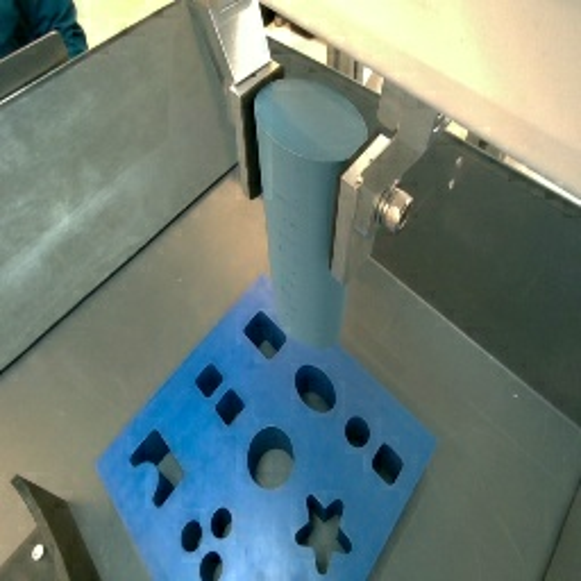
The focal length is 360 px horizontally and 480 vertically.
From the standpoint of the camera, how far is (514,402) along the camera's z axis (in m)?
0.38

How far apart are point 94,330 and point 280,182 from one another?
0.42 meters

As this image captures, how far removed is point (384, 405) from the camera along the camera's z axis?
33.7cm

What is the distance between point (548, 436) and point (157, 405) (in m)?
0.40

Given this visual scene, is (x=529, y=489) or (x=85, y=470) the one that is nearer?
(x=529, y=489)

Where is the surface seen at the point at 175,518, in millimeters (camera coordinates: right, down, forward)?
(-93, 148, 304)

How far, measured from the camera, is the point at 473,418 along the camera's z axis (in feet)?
1.22

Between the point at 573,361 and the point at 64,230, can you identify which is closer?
the point at 573,361

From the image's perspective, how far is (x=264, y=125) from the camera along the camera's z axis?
11.9 cm

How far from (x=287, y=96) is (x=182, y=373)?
0.943 feet

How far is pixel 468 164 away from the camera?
33.6 centimetres

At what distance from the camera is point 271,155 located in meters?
0.12

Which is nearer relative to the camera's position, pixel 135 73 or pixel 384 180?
pixel 384 180

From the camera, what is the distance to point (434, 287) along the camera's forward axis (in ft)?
1.39

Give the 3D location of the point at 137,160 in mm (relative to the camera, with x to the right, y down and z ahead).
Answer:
(-216, -144, 519)

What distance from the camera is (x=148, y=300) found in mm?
475

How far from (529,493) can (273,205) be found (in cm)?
35.8

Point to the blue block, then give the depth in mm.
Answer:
[273,443], 362 mm
